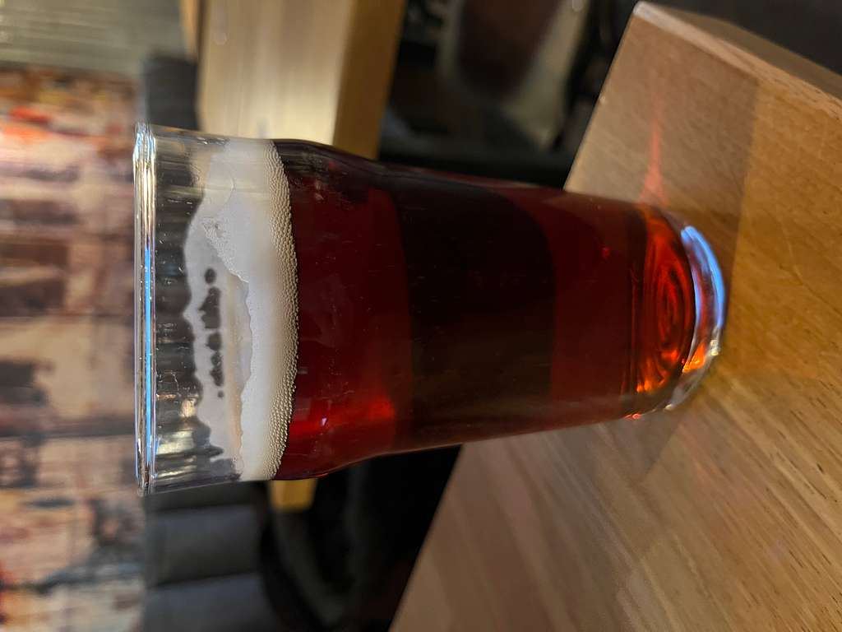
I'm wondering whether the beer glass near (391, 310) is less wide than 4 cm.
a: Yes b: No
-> b
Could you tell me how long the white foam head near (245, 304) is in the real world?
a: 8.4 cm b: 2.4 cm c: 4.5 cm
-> a
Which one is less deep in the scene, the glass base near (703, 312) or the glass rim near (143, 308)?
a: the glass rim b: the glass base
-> a
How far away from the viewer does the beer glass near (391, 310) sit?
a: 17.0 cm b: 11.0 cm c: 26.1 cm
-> c
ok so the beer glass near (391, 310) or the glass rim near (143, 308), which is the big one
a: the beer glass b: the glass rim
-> a
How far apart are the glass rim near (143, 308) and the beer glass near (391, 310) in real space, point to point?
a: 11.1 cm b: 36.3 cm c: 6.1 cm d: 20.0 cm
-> c
